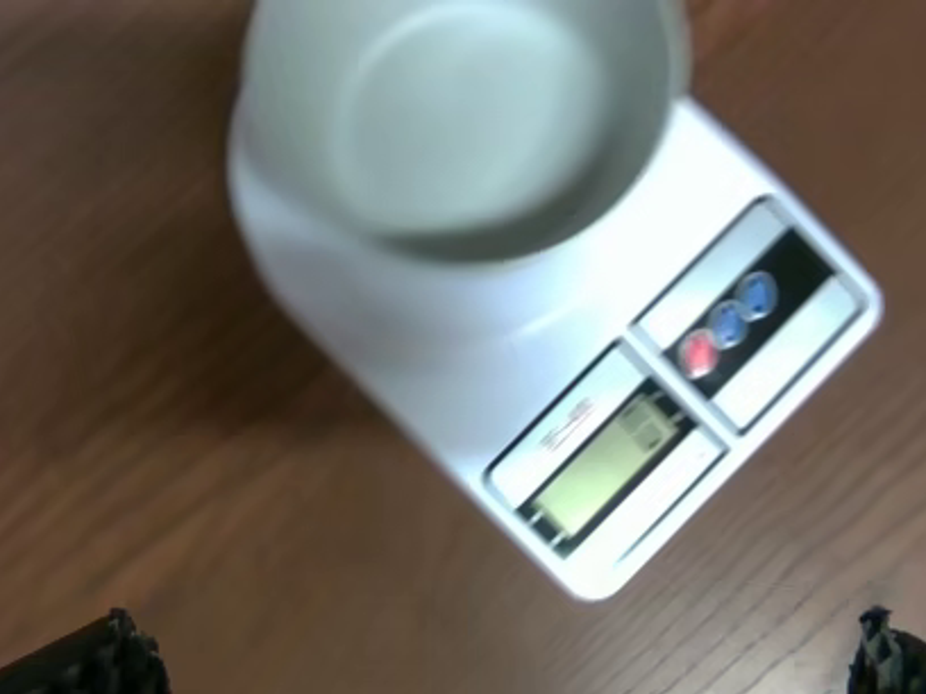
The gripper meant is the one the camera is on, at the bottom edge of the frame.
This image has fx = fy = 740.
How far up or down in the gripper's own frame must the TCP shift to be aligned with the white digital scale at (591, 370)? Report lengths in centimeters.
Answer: 2.7 centimeters down
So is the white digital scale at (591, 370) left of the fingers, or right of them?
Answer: right
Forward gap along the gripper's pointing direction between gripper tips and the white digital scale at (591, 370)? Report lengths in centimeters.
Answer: 16.3 centimeters
